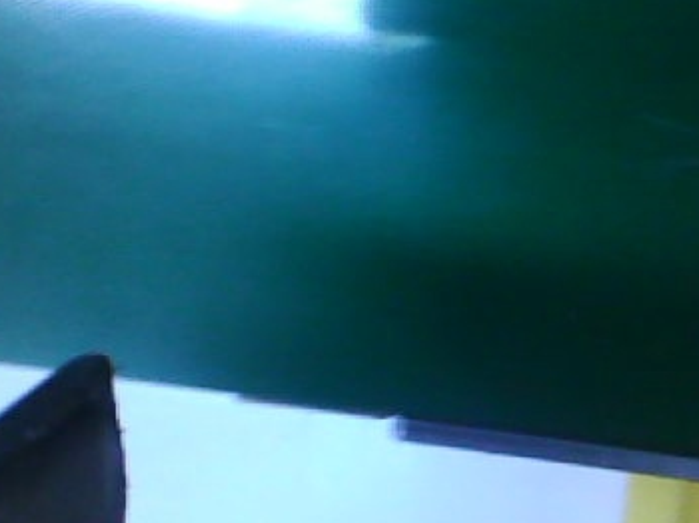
what is the distance from camera to the spot at pixel (314,10) minus the distance to the spot at pixel (10,456)
Round it. -> 4in
How far is the spot at pixel (394,122) from me, looking through this camera? Round it. -> 8in
I'd like the distance from the camera to the spot at pixel (612,16). Round it. -> 7in
The spot at pixel (92,322): more than 3in from the lens or not? -> yes
For this image, is the spot at pixel (486,324) less than 20in away from the camera? -> yes
Calculate the distance from the spot at pixel (314,10) to the spot at pixel (92,322). Round it. -> 3in
What's the range from the camera to the spot at pixel (352,288)? Round it. -> 8in
